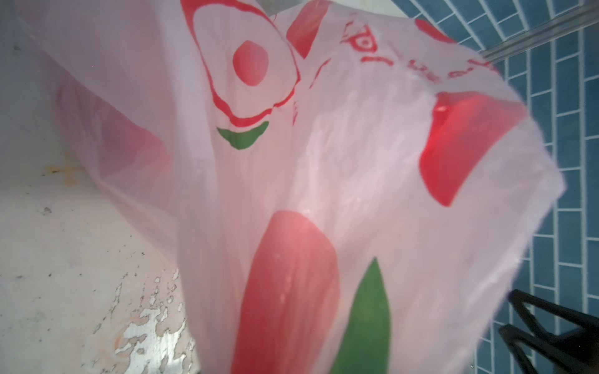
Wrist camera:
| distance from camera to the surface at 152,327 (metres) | 0.188 |
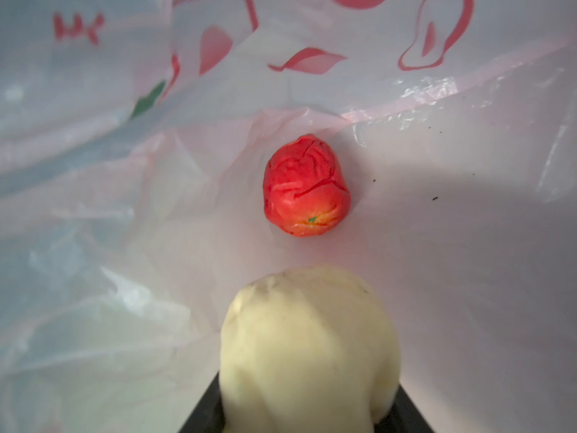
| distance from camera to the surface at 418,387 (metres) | 0.147 |
